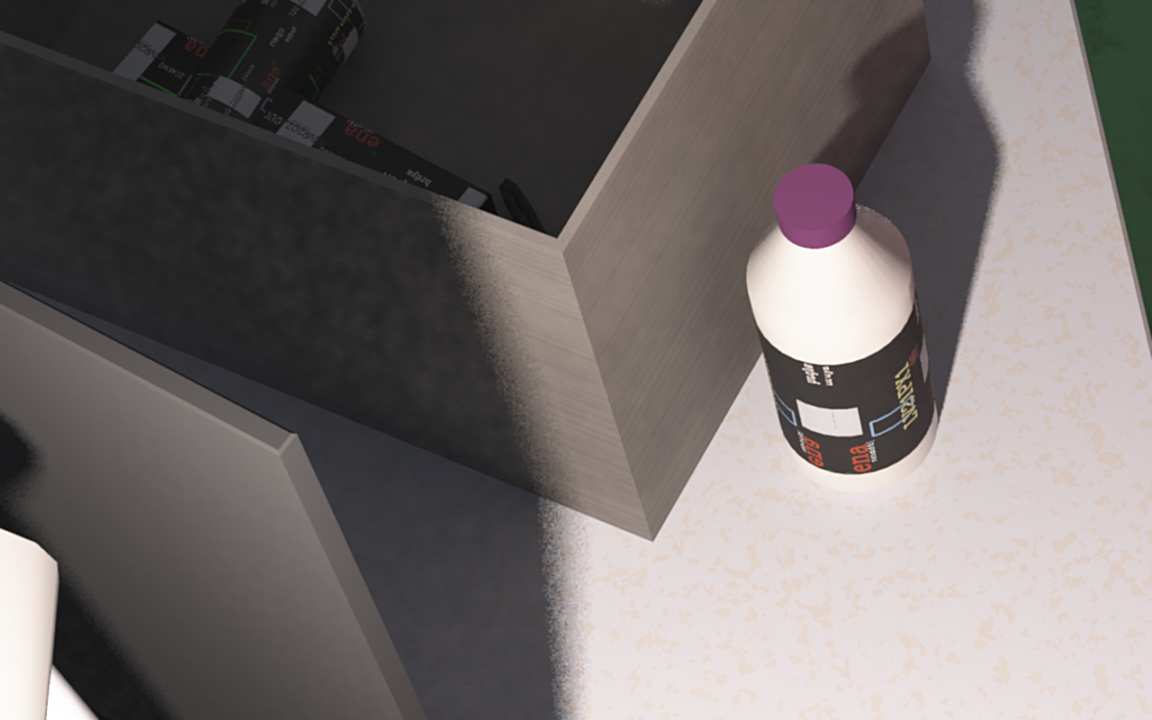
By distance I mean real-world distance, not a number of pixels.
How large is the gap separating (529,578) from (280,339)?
0.14 meters

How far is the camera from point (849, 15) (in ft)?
5.06

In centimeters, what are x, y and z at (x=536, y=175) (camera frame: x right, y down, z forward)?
(-1.7, -8.1, 165.0)

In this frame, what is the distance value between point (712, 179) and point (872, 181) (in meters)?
0.17

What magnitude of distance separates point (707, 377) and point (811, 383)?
0.07 metres

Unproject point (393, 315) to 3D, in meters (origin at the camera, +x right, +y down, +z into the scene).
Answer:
(-0.072, -0.017, 1.489)

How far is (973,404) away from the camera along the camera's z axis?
1558 mm

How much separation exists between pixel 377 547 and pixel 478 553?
0.04m

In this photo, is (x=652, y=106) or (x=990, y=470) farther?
(x=990, y=470)

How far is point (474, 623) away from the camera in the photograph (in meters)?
1.54

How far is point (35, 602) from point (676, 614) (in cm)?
50.0

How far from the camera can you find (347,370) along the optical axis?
1560 millimetres

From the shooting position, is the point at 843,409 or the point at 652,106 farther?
the point at 843,409

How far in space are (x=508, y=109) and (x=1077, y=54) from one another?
0.819 feet

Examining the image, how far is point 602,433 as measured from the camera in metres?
1.48

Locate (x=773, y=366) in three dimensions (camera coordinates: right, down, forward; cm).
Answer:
(7.8, 0.3, 148.8)

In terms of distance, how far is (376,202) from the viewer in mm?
1408

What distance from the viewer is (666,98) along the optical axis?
4.597 ft

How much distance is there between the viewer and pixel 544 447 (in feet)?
5.00

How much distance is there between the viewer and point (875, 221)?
144.9 centimetres

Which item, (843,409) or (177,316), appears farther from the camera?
(177,316)

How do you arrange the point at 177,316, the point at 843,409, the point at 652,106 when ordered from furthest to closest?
1. the point at 177,316
2. the point at 843,409
3. the point at 652,106

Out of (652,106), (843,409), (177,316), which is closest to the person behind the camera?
(652,106)
